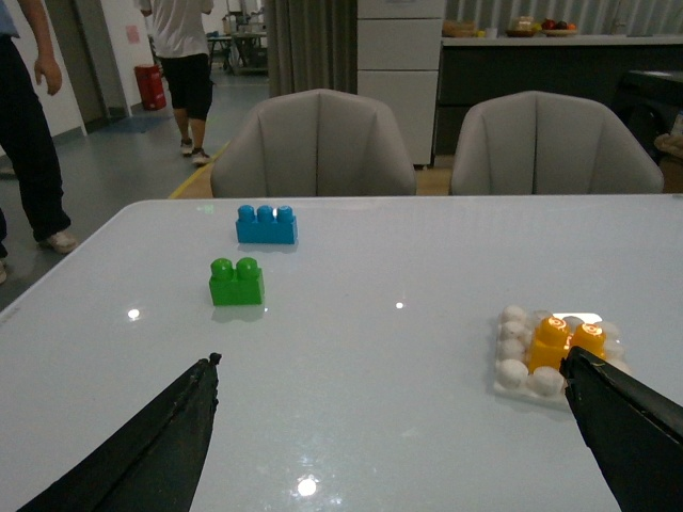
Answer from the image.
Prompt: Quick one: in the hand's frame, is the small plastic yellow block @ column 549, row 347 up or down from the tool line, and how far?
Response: down 8.2 inches

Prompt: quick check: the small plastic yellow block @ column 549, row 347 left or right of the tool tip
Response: right

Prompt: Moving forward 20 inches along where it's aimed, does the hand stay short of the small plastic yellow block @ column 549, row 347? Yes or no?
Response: no

